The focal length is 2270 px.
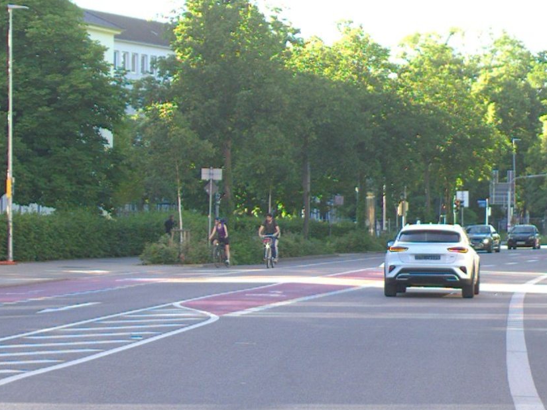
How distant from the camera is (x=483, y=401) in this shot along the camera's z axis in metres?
20.1

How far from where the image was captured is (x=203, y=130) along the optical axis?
3125 inches

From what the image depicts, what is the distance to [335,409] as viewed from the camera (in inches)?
726

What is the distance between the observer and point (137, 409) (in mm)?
17758

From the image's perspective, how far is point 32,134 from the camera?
76.4 m

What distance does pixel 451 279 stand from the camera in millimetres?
44897

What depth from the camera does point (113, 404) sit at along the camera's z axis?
59.8ft
